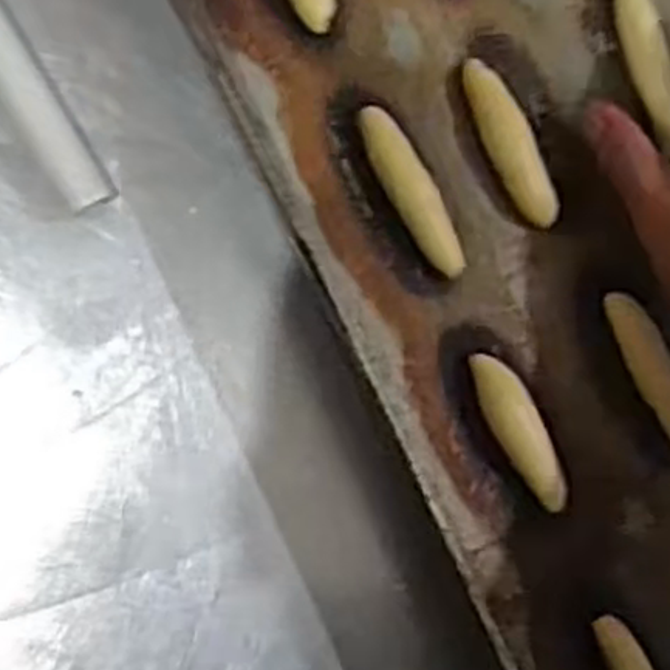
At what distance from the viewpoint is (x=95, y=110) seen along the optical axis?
41.0 cm

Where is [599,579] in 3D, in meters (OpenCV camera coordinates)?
(0.109, 0.101, 0.447)

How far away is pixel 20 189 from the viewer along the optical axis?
0.405m

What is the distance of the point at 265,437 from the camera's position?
42.9 cm

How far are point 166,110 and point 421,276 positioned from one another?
0.408ft

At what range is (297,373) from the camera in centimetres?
43.2

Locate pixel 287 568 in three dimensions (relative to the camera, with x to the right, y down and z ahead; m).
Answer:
(-0.020, 0.094, 0.428)

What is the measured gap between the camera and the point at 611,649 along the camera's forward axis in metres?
0.440

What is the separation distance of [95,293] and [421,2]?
0.597ft

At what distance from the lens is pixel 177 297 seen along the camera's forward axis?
420mm

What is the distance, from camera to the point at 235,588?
424 millimetres

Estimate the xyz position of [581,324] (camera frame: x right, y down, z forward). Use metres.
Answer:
(0.103, -0.005, 0.450)

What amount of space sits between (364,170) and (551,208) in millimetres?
79

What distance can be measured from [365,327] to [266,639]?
5.18 inches

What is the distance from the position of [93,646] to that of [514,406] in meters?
0.193

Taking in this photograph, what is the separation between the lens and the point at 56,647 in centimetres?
41.3

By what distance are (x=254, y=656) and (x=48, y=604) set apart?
84mm

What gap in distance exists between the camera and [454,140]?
0.441m
